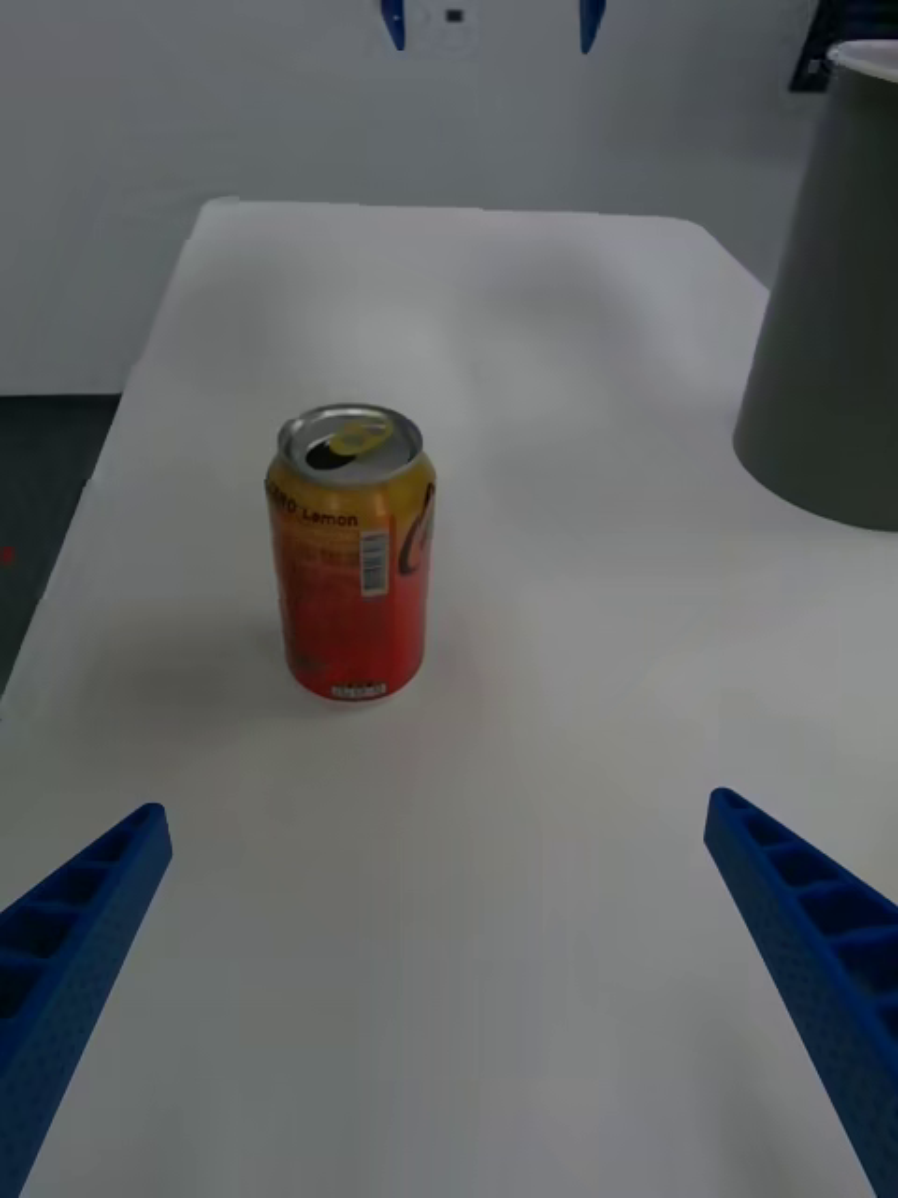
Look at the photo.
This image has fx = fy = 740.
Width of the can at <350, 513> greater than 0.03 m?
1) Yes
2) No
1
How long does the can at <350, 513> measure from end to end?
1) 0.190 m
2) 0.129 m
2
What distance is the can at <350, 513> from the camera at?
1) 0.261 m
2) 0.067 m
3) 0.105 m
4) 0.166 m
1
